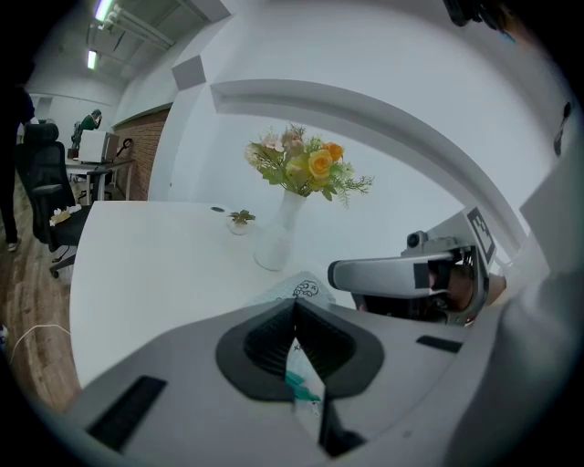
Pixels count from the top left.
Range to the spot at pixel (x=362, y=246)? Round it. Reply in plain English.
=> Roughly 63 cm.
From where this photo was taken, how far away is the spot at pixel (x=397, y=248)? Round it. Reply in plain English.
=> Looks like 58 cm.
In terms of distance to the camera, which is greater: the spot at pixel (x=238, y=227) or the spot at pixel (x=311, y=256)? Reply in plain English.
=> the spot at pixel (x=311, y=256)
Tell me how far into the scene the spot at pixel (x=334, y=273) sits, measured from the camera. Round it. Reply in plain English.
=> It's 10 cm away.
Tell me the distance between the camera and the spot at pixel (x=306, y=243). Round it. Reply in plain English.
=> That's 71 cm.
Find the depth of the spot at pixel (x=212, y=149). Round it. Reply in plain English.
=> Roughly 79 cm.
How far is the spot at pixel (x=362, y=246) to the spot at pixel (x=212, y=149)? Round it. Reply in plain English.
=> About 113 cm.
